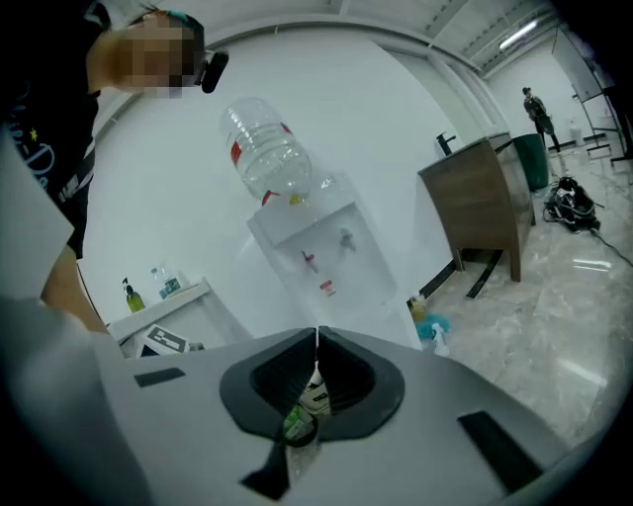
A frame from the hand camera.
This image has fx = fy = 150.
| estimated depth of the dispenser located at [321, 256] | 40.6 centimeters |
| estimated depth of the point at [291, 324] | 71.6 centimeters |
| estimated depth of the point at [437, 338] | 49.5 centimeters |
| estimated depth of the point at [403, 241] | 76.8 centimeters |
